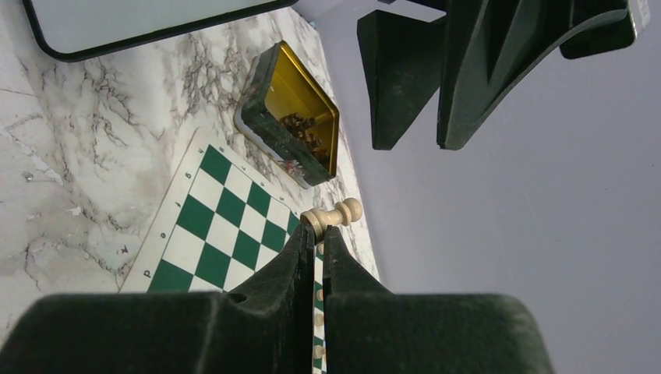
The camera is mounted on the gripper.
Out of the small pale beige pawn @ (319, 218) and the white square @ (182, 253), closest to the camera is the small pale beige pawn.
Seen from the camera, the green-and-white checked board lies at a depth of 37.9 cm.
The true width of the white square @ (182, 253) is 3.3 cm.
The estimated distance from the green-and-white checked board @ (226, 221) to the small pale beige pawn @ (319, 218) is 26.1 cm.
